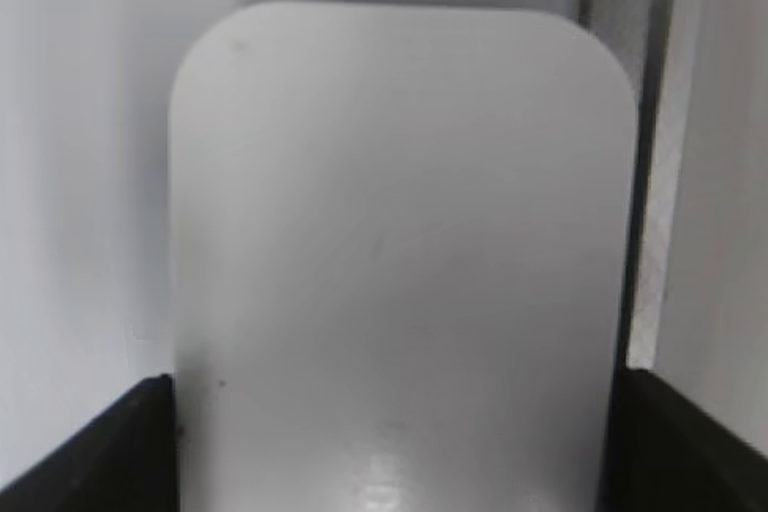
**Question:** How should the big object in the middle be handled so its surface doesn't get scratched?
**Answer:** Hold it gently by its sides

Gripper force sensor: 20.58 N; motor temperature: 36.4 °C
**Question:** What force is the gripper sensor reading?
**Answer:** 20.58 N

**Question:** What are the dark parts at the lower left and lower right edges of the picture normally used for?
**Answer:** Gripping and holding things

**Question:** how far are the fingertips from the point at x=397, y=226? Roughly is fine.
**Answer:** About 3 cm.

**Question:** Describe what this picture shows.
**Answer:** A blurry close-up of a smooth, pale grey object with rounded corners, in front of light grey surfaces, with black gripper fingers at the lower left and right.

